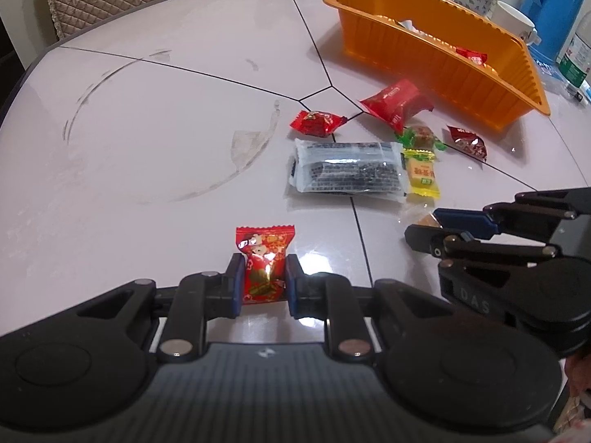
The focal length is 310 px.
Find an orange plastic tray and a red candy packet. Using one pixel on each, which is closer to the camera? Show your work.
Orange plastic tray: pixel (368, 4), depth ≈ 36.9 cm
Red candy packet: pixel (264, 245), depth ≈ 15.6 cm
Depths: 15.6 < 36.9
Answer: red candy packet
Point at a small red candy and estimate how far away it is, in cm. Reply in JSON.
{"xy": [466, 141], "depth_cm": 24.0}
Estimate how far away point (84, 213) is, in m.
0.209
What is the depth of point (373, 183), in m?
0.205
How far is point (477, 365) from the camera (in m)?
0.044
